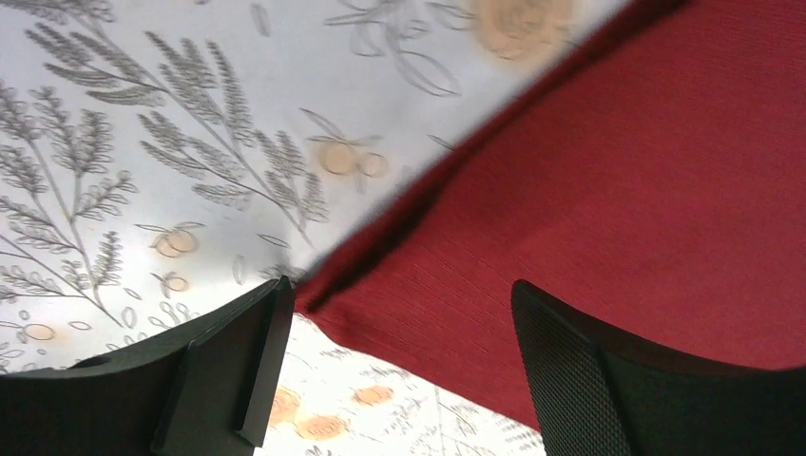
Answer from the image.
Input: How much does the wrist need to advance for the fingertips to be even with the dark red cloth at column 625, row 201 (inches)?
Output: Still 1.2in.
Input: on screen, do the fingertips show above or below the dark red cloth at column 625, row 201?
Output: In the photo, the fingertips are below the dark red cloth at column 625, row 201.
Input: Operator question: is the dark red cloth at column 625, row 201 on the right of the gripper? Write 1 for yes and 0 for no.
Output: 1
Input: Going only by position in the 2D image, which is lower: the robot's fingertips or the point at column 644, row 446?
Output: In the 2D image, the point at column 644, row 446 appears lower than the robot's fingertips.
